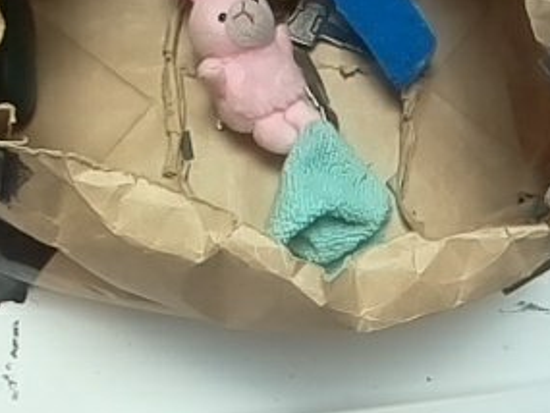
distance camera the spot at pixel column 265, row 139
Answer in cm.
about 28.9 centimeters
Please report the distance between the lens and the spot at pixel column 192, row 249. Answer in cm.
about 18.2 centimeters
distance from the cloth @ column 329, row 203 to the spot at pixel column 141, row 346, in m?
about 0.106 meters
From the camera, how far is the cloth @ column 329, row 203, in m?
about 0.265 meters
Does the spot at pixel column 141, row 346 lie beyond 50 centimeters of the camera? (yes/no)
no
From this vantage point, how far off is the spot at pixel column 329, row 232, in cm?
about 26.7 centimeters
